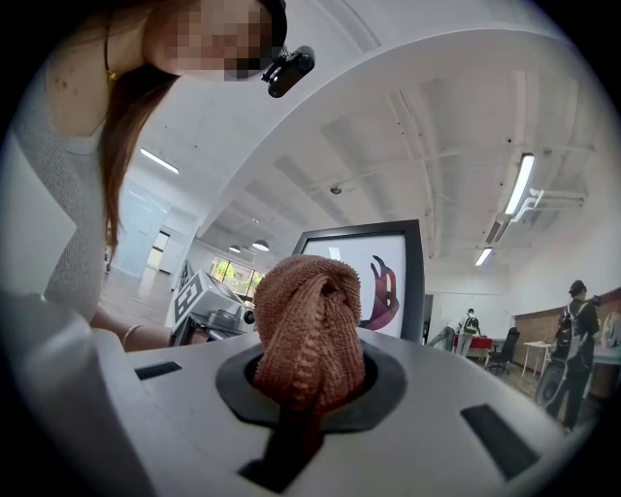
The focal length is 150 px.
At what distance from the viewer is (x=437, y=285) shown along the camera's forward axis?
4.876 m

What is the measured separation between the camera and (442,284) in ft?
15.399

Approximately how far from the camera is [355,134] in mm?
2034

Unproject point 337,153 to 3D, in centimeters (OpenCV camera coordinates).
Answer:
(44.2, -190.8, 254.2)

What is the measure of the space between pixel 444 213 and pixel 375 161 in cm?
220.1

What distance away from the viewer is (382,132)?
5.994ft

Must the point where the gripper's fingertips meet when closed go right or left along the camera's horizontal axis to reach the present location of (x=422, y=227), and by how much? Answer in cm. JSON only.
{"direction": "right", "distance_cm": 321.6}

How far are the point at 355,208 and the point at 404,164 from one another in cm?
194.3

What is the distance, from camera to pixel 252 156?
1.272 meters

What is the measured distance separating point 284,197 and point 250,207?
1665 mm

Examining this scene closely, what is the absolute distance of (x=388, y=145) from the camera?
2007 millimetres

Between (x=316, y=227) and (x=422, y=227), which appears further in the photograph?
(x=316, y=227)

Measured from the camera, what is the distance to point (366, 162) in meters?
2.528

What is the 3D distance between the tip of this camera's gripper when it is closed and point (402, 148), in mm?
2967

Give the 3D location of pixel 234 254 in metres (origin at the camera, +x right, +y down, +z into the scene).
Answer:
(-4.725, 0.199, 8.018)

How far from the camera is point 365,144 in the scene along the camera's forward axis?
2.156m

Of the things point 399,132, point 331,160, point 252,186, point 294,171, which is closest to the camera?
point 399,132

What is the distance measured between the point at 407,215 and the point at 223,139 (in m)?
4.996

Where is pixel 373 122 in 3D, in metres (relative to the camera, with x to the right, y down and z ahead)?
(0.899, -1.979, 1.736)

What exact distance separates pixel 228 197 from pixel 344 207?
10.205ft

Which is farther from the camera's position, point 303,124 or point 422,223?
point 422,223

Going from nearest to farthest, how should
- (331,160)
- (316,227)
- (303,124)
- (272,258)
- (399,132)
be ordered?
(303,124) < (399,132) < (331,160) < (316,227) < (272,258)

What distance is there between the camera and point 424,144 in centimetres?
167.0

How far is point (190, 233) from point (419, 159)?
268.15 inches

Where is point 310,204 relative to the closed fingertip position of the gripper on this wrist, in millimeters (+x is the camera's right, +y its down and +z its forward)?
(-102, -1514, 4312)

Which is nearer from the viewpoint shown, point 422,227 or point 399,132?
point 399,132
